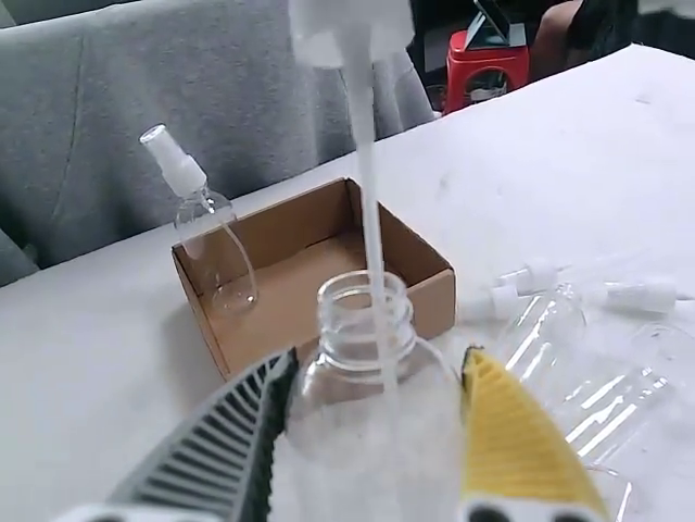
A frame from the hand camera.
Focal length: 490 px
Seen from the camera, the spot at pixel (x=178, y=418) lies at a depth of 12 in.
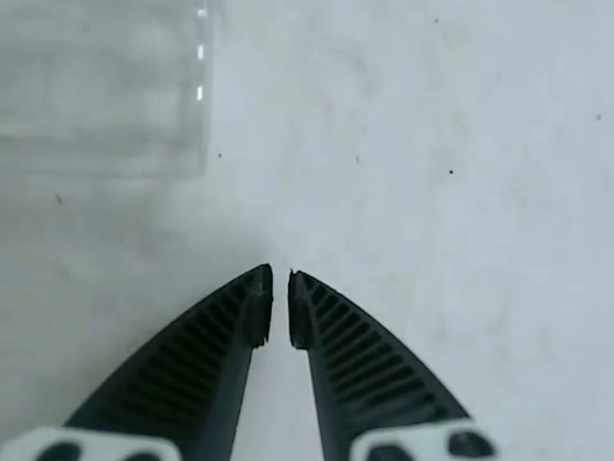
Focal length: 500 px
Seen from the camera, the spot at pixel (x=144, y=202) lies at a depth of 5 in.
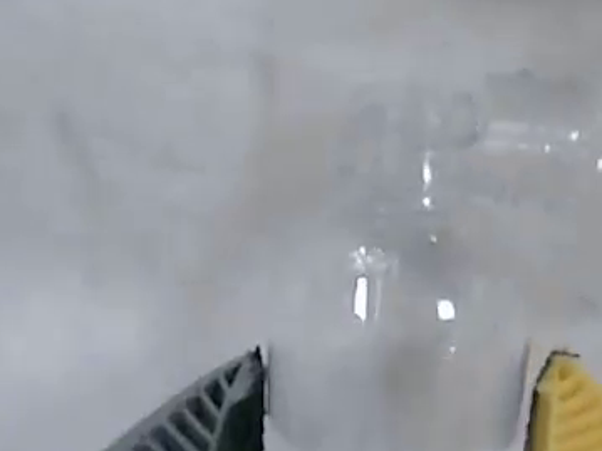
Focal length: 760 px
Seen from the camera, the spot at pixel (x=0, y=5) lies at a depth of 5 in.
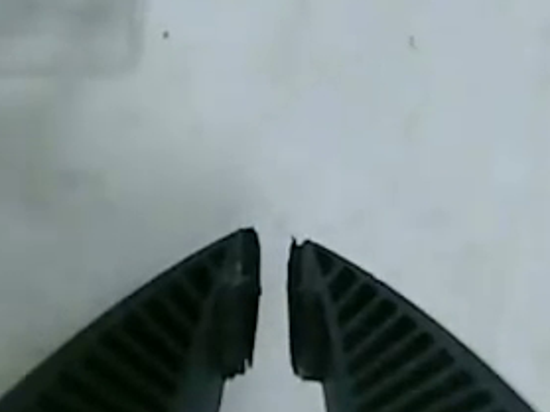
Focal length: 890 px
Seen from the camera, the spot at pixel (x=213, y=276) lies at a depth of 5 in.
